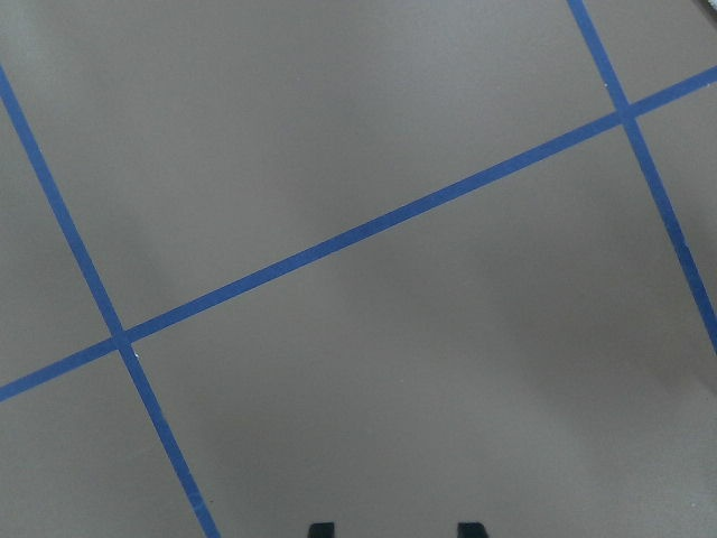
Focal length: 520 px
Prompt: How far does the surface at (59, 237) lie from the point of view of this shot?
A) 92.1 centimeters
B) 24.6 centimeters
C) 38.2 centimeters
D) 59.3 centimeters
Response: C)

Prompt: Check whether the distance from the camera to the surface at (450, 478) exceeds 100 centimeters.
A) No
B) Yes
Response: A)

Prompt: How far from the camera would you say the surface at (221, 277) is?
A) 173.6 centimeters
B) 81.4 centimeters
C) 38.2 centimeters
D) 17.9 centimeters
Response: C)

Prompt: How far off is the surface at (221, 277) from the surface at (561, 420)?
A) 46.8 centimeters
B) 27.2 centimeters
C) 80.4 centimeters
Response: B)

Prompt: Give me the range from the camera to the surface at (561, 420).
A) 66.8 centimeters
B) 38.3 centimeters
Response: B)

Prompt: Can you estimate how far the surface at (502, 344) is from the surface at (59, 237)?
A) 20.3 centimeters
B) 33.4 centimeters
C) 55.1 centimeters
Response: B)

